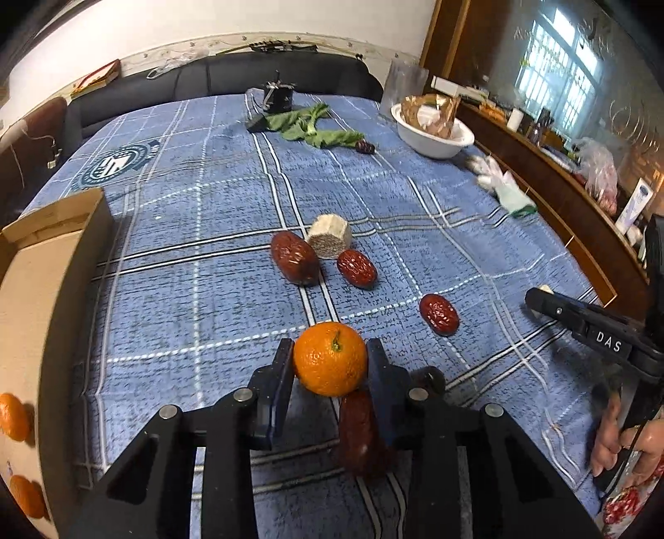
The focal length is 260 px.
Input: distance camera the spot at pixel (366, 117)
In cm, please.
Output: Depth: 44.6 centimetres.
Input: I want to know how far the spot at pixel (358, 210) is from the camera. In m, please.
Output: About 0.233 metres.
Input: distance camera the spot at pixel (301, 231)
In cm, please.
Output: I'd say 20.4 centimetres.
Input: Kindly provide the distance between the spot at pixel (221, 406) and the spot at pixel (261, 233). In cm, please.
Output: I'd say 14.9 centimetres.
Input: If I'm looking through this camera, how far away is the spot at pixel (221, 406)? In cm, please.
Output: That's 7.0 centimetres.
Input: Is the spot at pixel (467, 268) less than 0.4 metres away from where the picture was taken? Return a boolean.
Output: True
